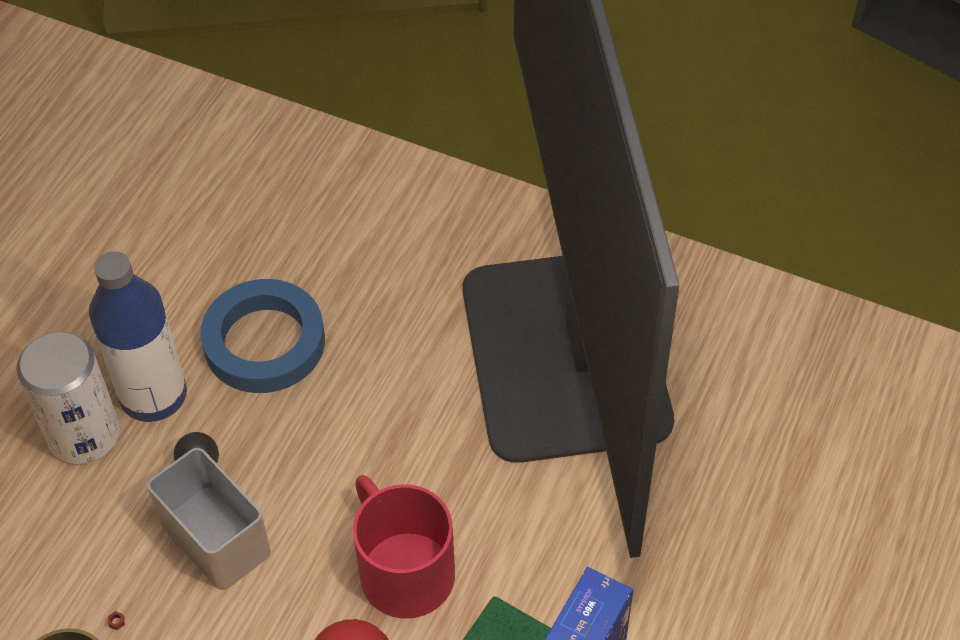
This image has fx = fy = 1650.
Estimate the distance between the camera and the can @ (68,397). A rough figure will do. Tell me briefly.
Somewhere near 1.4 m.
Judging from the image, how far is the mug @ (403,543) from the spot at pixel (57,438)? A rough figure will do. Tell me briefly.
Close to 0.3 m.
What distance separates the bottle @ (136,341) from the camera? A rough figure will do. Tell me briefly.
Maybe 1.4 m.
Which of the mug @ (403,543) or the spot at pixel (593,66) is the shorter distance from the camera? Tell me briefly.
Should be the spot at pixel (593,66).
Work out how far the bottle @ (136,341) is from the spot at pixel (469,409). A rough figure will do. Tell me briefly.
Around 0.3 m, point to point.
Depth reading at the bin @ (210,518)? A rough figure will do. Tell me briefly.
1.4 m, roughly.
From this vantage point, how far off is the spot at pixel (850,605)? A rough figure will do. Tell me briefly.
1.4 m from the camera.
